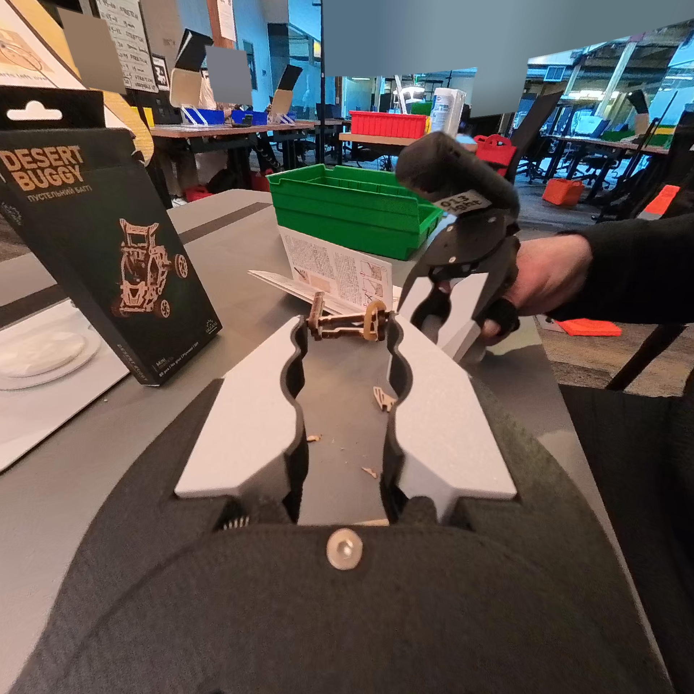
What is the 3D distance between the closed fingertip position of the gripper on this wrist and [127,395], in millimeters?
220

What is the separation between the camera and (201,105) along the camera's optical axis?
249.0 cm

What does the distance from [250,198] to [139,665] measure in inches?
35.89

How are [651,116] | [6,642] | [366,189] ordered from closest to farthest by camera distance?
[6,642], [366,189], [651,116]

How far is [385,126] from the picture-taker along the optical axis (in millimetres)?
1610

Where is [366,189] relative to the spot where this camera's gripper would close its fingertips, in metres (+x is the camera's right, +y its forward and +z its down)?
(0.043, 0.496, -0.335)

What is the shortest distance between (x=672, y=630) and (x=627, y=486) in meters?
0.08

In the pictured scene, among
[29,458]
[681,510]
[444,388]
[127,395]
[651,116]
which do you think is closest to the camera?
[444,388]

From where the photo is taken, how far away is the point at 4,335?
0.30m

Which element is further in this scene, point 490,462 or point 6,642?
point 6,642

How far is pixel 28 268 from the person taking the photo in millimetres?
420

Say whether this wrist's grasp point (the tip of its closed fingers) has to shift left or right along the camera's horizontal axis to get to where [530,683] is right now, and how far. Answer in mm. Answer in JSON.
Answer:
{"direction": "right", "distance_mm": 23}

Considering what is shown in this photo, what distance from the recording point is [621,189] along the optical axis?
10.991 feet

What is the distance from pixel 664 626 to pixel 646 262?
283 millimetres

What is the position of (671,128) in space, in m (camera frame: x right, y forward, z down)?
(2.993, 2.684, -2.014)

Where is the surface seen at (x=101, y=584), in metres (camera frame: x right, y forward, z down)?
(-0.041, 0.048, 0.039)

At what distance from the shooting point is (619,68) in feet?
15.13

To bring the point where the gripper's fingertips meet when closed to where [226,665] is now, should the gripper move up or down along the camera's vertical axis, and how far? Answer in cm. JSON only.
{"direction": "down", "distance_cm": 5.7}

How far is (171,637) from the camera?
1.58 inches

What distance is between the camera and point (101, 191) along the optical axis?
8.15 inches

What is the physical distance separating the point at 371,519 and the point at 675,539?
19.0 cm

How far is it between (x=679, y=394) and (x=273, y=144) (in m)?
5.06

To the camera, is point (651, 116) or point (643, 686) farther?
point (651, 116)

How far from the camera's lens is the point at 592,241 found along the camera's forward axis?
0.27m

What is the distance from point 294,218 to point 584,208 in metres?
5.07

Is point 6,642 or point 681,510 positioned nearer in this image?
point 6,642

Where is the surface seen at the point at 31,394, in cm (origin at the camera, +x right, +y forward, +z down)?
(-26.1, 24.1, 4.0)
